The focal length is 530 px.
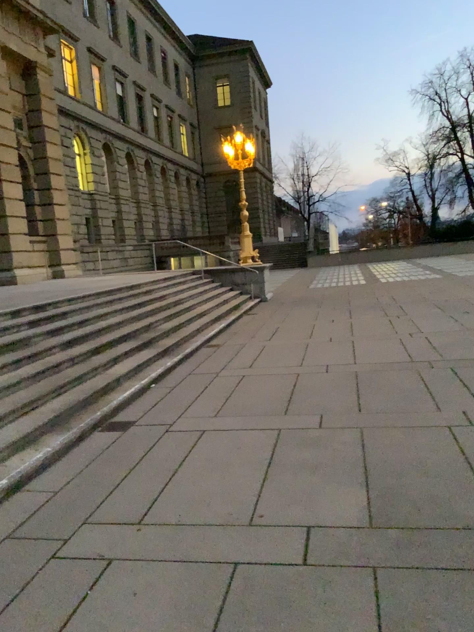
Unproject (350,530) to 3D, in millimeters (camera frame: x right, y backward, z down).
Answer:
(676, -3100, 1308)

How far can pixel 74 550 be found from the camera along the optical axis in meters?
3.15

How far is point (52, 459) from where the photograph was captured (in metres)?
4.55

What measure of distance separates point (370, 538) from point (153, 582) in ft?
4.05

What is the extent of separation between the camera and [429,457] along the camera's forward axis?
397 centimetres

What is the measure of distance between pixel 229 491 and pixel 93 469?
1.27m

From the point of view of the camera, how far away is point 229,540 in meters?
3.12

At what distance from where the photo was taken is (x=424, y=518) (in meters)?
3.15

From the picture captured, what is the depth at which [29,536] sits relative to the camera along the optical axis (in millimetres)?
3373

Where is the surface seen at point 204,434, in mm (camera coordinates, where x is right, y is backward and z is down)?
(-289, -4902, 1170)

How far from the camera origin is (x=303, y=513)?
3.35 m

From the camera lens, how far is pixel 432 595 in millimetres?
2486

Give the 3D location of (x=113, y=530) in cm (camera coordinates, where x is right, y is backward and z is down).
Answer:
(-78, -334, 141)

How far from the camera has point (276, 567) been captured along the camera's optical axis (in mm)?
2812
